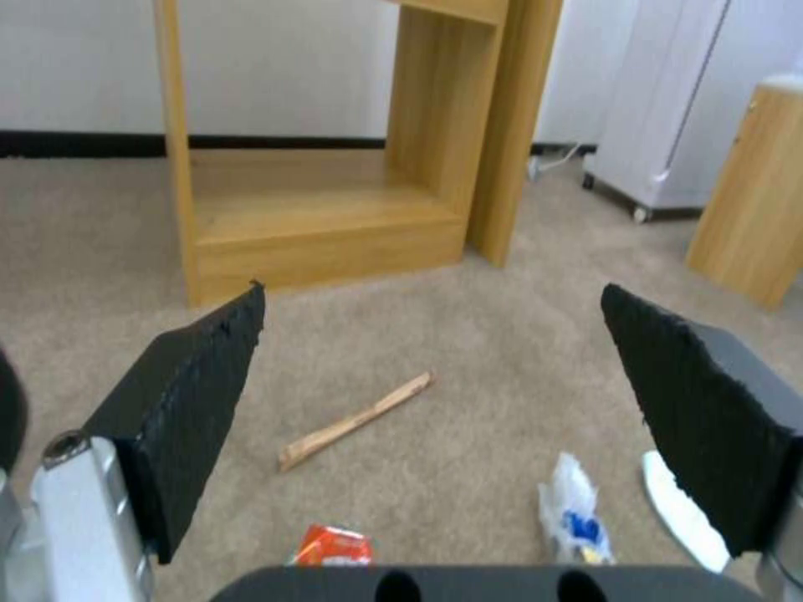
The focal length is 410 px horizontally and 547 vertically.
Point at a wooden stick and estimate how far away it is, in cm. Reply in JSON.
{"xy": [299, 450], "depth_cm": 50.7}
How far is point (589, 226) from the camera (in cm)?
135.0
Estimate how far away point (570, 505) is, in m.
0.481
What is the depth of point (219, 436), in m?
0.093
